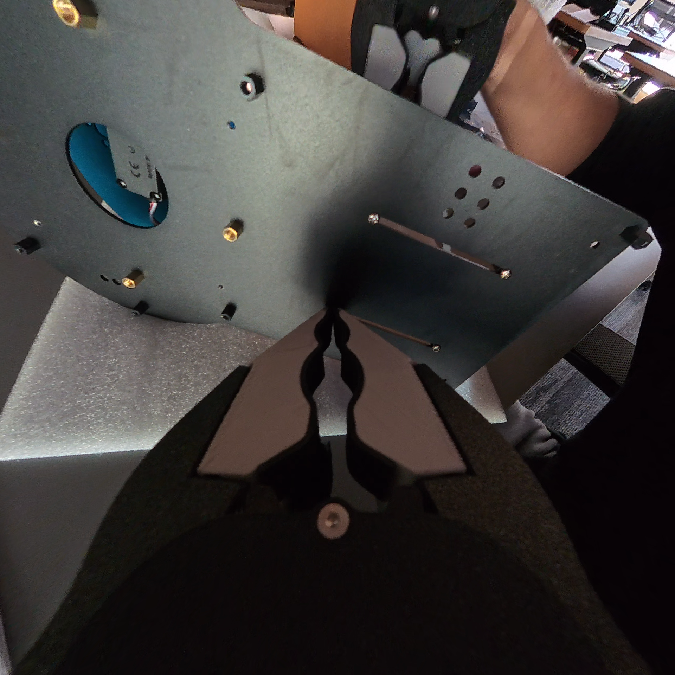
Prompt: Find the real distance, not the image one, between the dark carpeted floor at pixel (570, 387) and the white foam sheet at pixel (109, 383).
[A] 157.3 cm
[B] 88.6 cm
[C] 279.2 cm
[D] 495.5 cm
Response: A

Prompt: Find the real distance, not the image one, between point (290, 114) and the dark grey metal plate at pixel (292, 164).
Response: 1.4 cm

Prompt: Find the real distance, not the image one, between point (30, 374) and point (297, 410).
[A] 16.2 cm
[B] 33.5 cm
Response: A

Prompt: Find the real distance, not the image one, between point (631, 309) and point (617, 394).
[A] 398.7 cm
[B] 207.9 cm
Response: B

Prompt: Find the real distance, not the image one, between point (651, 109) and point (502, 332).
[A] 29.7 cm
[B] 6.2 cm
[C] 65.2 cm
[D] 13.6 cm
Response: A

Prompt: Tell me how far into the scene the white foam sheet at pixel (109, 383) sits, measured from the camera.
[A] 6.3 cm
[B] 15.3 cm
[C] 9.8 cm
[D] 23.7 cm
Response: B

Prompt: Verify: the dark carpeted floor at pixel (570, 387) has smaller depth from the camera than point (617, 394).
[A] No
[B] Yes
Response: A

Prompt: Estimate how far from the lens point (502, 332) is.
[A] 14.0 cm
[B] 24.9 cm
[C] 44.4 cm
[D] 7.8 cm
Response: A

